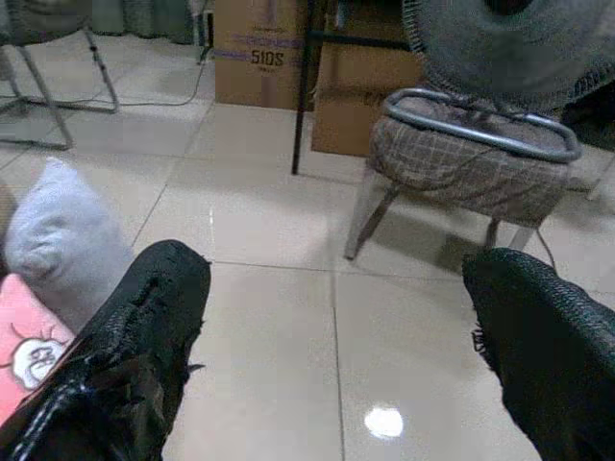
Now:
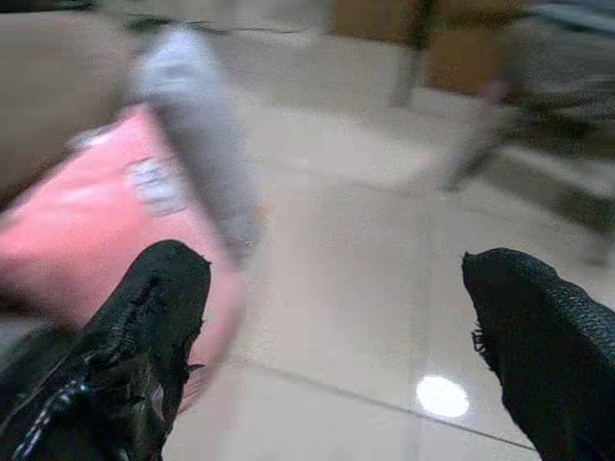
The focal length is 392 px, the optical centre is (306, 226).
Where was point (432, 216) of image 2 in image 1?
[337, 287]
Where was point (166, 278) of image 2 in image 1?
on the gripper
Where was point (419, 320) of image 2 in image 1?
[337, 400]
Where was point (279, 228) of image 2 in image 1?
hidden
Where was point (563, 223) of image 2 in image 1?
[446, 274]
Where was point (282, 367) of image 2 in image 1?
out of view
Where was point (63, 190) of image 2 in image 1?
out of view
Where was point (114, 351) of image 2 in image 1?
on the gripper
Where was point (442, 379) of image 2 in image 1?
out of view
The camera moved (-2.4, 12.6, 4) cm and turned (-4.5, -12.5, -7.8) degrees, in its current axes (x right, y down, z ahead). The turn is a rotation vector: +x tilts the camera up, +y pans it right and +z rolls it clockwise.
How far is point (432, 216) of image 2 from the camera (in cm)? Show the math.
Same point in image 1: (337, 287)
Lens distortion: small
With the camera's turn undone = (337, 287) rotated by (4.5, 12.5, 7.8) degrees = (418, 267)
Disparity in y = 267 - 216 = 51 px
Pixels from centre = 267 - 226 = 41 px
Depth = (focal length · move down - pixels from centre · move ahead) / disparity = (392 · 12.6 - 41 · 4) / 51 = (4939.2 - 164) / 51 = 4775.2 / 51 = 93.6 cm
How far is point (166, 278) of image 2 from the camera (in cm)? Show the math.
Same point in image 1: it moves with the camera, so can't triangulate
Depth by eye ≈ 7.6 cm
